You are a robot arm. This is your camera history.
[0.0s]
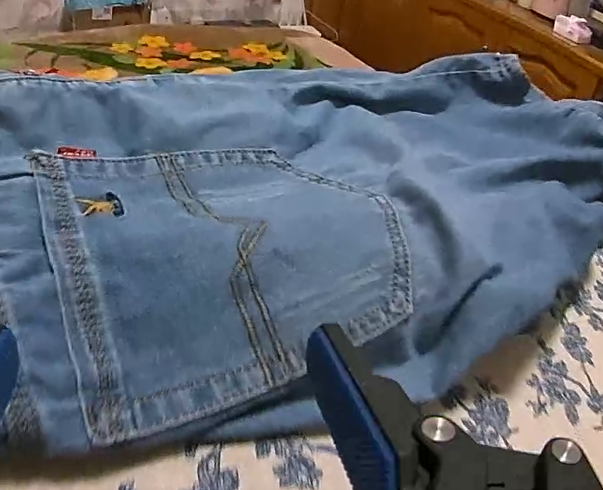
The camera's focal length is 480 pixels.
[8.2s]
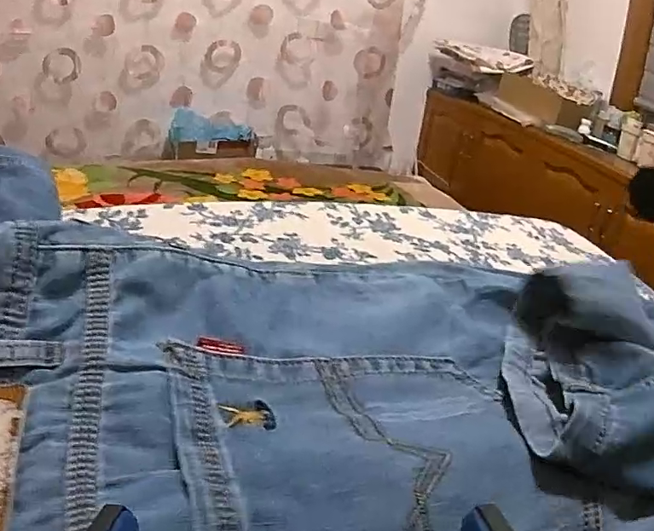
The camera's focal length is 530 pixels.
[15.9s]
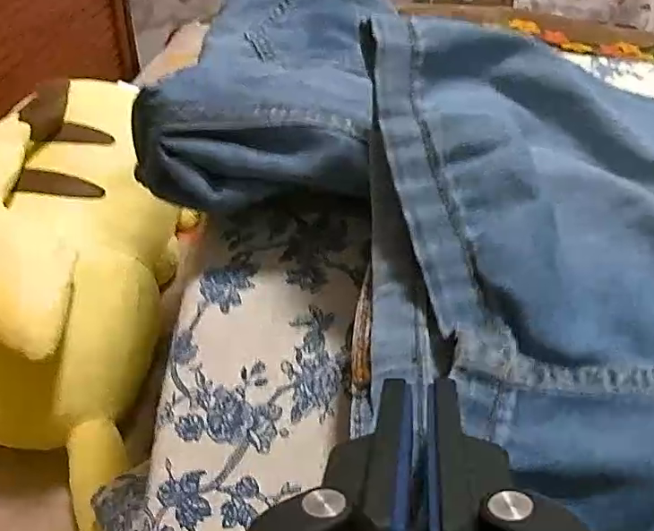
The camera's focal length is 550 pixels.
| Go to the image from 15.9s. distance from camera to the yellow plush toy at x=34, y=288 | 0.36m |
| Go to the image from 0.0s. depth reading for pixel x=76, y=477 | 0.15m |
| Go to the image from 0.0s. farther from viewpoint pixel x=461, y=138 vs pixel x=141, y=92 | Pixel x=461, y=138 |
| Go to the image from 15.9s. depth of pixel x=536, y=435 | 0.14m |
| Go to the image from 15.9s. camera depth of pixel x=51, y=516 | 0.39m |
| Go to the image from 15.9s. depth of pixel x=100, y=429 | 0.41m |
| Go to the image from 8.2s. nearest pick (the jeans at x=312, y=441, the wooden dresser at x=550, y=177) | The jeans |
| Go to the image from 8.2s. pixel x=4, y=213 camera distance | 0.31m |
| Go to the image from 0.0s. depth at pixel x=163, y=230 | 0.20m |
